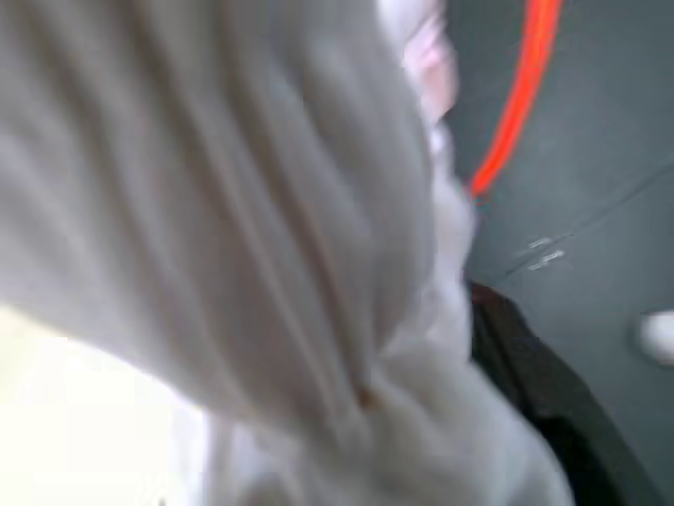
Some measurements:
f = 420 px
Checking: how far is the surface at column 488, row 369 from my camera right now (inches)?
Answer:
Close to 2.8 inches.
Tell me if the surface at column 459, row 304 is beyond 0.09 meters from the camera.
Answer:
No.
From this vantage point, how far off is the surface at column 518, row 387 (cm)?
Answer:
Roughly 7.0 centimeters.
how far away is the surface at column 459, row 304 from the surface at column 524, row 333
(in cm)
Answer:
It comes to 1.8 centimeters.
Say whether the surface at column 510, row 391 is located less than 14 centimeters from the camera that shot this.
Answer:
Yes.
